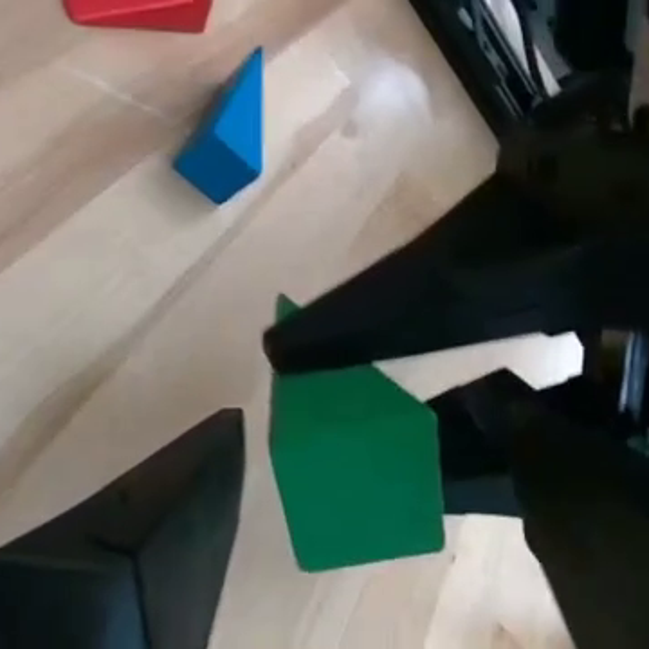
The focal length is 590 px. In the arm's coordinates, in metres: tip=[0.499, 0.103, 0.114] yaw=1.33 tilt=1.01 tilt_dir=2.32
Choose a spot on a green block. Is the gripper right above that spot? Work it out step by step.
Green block: at (354, 451)
Where the gripper would land: (369, 427)
Offset right in the image ≈ -0.009 m
Offset up in the image ≈ -0.007 m
Image right, in the arm's axes = (cos(yaw), sin(yaw)) = (cos(1.33), sin(1.33)) = (0.238, 0.971)
Image up, in the arm's axes = (-sin(yaw), cos(yaw)) = (-0.971, 0.238)
Move = offset right · image right + offset up · image up = -0.009 · (0.238, 0.971) + (-0.007) · (-0.971, 0.238) = (0.005, -0.010) m
Goal = tip + move = (0.499, 0.103) + (0.005, -0.010) = (0.504, 0.093) m
Length of the move = √(0.005² + (-0.010)²) = 0.011 m
Lined up (within 0.02 m)? 0.011 < 0.02, so yes
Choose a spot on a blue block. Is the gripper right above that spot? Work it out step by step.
Blue block: at (222, 155)
Where the gripper would land: (369, 427)
Offset right in the image ≈ 0.013 m (measured parallel to the ground, though from here the point appears left of the landing spot)
Offset up in the image ≈ 0.126 m
Image right, in the arm's axes = (cos(yaw), sin(yaw)) = (cos(1.33), sin(1.33)) = (0.238, 0.971)
Image up, in the arm's axes = (-sin(yaw), cos(yaw)) = (-0.971, 0.238)
Move = offset right · image right + offset up · image up = 0.013 · (0.238, 0.971) + 0.126 · (-0.971, 0.238) = (-0.119, 0.043) m
Goal = tip + move = (0.499, 0.103) + (-0.119, 0.043) = (0.380, 0.146) m
Length of the move = √((-0.119)² + 0.043²) = 0.127 m
Lined up (within 0.02 m)? 0.127 ≥ 0.02, so no
